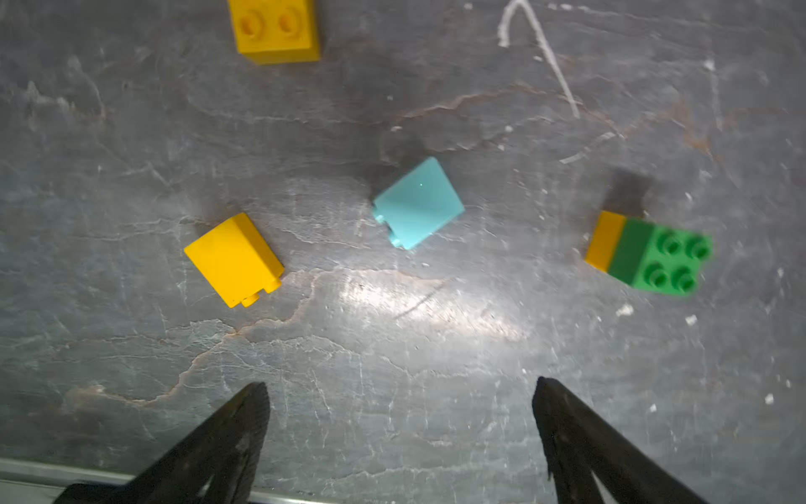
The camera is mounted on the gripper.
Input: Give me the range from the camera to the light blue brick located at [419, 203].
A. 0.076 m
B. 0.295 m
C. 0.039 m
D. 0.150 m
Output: D
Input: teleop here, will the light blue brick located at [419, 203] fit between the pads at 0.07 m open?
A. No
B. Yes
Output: B
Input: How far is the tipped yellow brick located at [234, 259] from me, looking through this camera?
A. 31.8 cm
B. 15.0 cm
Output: B
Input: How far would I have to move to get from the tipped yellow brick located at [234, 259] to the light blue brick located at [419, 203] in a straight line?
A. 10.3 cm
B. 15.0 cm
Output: A
